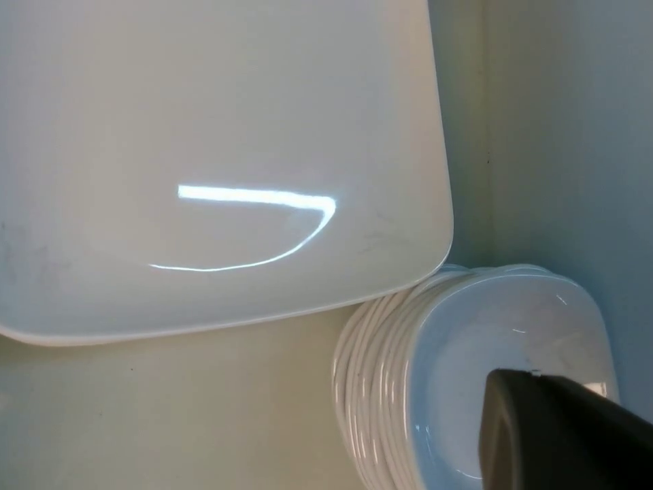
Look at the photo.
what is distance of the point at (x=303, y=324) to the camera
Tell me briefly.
The distance from the camera to the point at (x=303, y=324) is 33.6 cm.
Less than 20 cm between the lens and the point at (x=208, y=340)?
no
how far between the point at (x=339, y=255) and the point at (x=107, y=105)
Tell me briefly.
From the point at (x=339, y=255) to the point at (x=107, y=105) it is 12.3 cm.
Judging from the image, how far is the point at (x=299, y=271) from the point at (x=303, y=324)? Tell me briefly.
distance from the point at (x=299, y=271) to the point at (x=303, y=324) is roughly 6.0 cm
